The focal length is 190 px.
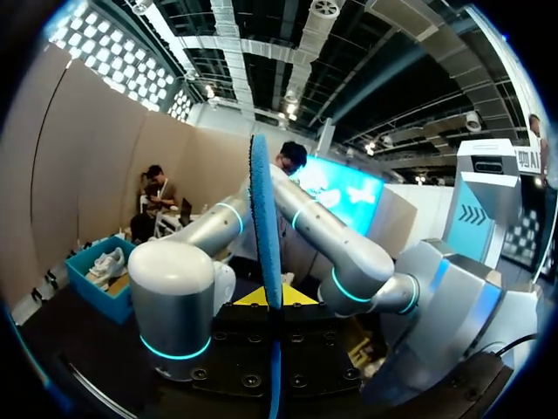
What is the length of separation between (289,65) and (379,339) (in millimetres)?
5785

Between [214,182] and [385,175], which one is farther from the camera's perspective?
[385,175]

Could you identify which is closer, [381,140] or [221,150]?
[221,150]

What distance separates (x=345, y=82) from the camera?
3.670 metres

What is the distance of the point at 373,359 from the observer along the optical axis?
4.463ft

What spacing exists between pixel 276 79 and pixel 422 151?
5190 millimetres

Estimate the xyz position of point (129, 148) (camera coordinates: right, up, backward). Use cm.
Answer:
(-183.6, 80.4, -163.1)

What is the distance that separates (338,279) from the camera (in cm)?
36.1

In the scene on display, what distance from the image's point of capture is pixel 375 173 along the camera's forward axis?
6722 mm

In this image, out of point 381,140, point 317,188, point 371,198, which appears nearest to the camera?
point 371,198

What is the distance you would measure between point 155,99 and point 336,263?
656.6 centimetres

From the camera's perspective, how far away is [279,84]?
4.610m

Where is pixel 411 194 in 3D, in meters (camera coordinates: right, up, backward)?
(2.377, 0.346, -2.626)

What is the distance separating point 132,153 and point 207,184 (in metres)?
1.172

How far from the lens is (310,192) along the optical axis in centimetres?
196.3

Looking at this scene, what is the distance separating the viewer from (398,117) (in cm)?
378.9

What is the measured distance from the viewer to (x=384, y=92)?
124.32 inches

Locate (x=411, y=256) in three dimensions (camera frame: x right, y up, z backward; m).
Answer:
(0.430, -0.136, -0.465)

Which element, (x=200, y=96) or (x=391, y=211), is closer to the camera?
(x=391, y=211)

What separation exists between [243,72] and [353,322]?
19.879 feet

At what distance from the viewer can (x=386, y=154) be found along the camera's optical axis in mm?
6225

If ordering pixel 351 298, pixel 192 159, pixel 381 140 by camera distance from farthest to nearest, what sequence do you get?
pixel 381 140 → pixel 192 159 → pixel 351 298

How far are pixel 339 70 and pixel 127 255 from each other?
16.938 ft
